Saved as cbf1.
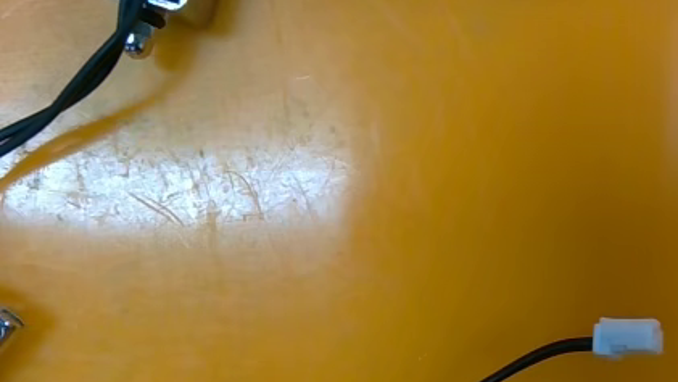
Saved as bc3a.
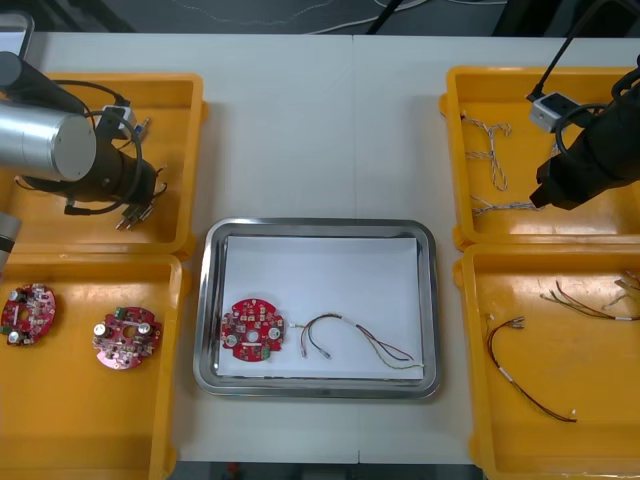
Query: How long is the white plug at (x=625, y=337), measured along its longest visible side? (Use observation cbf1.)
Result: about 12 mm
